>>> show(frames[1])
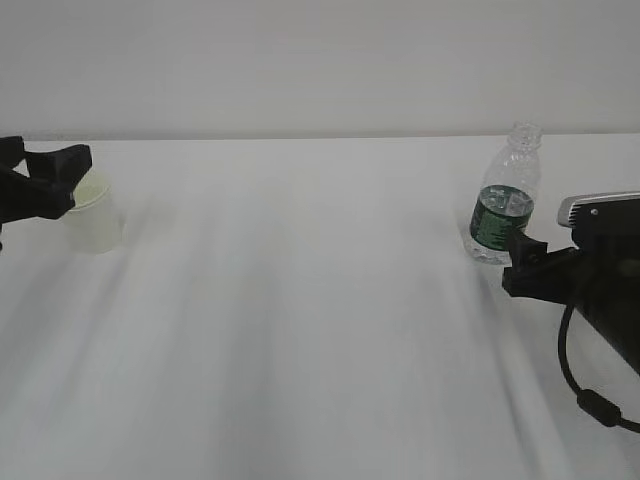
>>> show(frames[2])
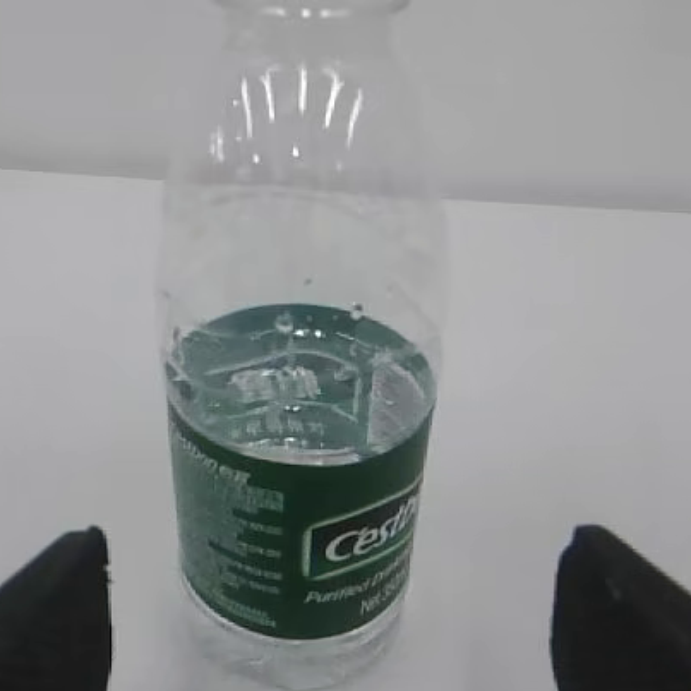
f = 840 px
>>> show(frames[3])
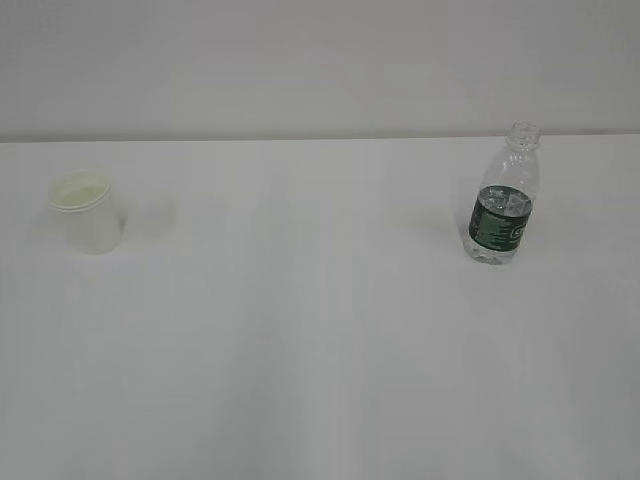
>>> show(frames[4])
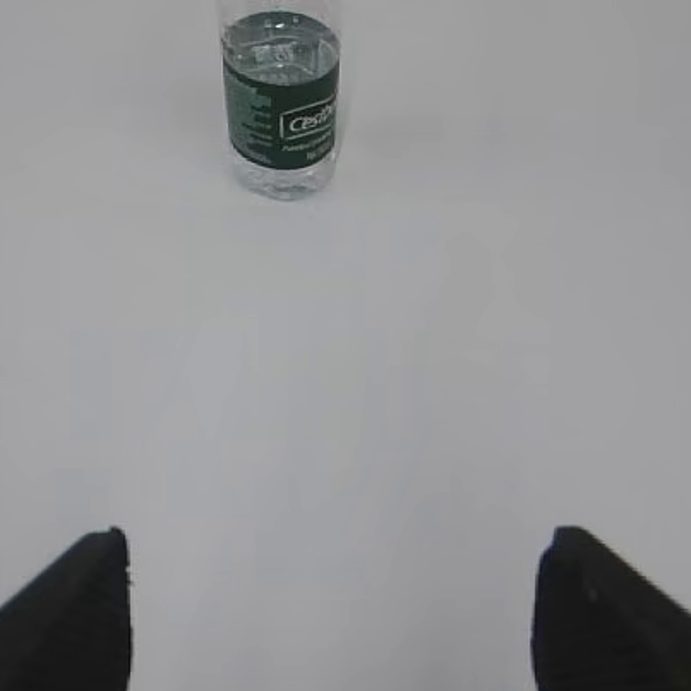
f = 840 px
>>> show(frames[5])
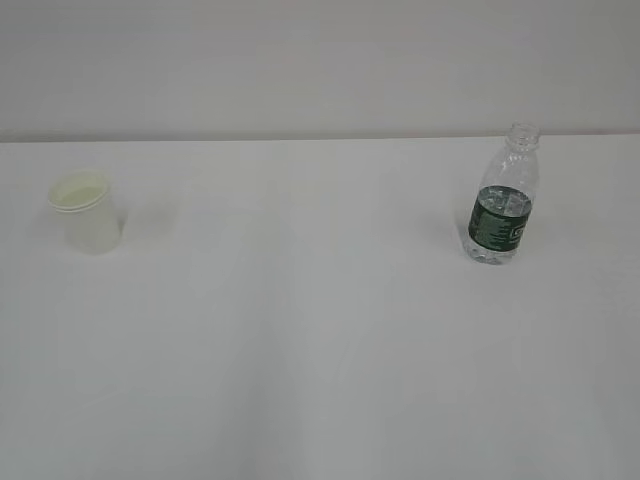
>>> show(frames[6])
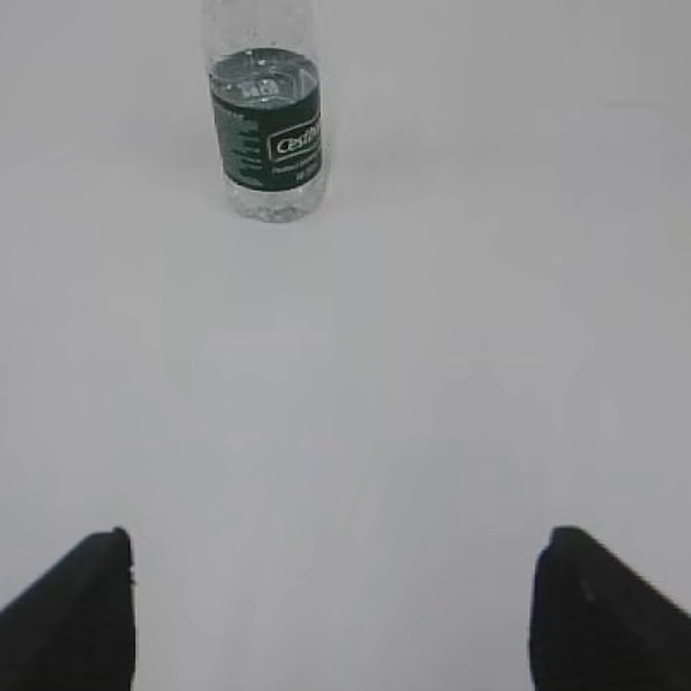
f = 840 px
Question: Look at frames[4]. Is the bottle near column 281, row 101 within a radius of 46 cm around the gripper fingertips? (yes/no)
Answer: yes

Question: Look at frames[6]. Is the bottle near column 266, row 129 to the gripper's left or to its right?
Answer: Should be left.

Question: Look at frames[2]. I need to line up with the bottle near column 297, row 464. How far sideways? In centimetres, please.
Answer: I'd say 0.5 cm to the left.

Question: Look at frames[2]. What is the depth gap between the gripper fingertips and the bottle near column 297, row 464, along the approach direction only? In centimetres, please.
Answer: Something like 3.9 cm.

